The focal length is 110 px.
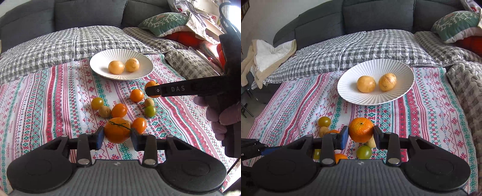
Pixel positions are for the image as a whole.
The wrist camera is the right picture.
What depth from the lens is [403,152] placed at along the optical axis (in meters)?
0.175

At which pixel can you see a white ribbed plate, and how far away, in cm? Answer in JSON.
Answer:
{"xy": [346, 89], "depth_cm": 30.9}

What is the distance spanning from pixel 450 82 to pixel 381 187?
368mm

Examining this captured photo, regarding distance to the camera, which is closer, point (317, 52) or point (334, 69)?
point (334, 69)

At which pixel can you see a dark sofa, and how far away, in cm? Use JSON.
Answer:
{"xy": [376, 15], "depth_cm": 63.5}

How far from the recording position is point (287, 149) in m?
0.057

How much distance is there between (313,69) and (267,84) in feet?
1.919

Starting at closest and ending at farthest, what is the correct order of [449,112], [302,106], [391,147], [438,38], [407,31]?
[391,147]
[449,112]
[302,106]
[438,38]
[407,31]

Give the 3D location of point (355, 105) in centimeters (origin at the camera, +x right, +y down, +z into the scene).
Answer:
(-1.4, 0.6, 28.0)

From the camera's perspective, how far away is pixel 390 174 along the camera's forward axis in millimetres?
47

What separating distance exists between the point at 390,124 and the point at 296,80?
0.513 metres

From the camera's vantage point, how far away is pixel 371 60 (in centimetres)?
37.2

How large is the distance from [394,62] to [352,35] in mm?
542

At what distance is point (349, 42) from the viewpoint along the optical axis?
1.803ft

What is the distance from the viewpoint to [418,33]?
1.955 ft

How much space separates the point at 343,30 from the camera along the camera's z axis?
823 millimetres

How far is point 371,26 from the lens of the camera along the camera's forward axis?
70.4 centimetres

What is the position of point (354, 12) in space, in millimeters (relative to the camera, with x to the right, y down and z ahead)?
(-47, -720, 681)

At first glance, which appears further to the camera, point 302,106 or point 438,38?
point 438,38

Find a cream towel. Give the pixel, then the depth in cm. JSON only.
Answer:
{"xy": [271, 56], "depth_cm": 90.4}
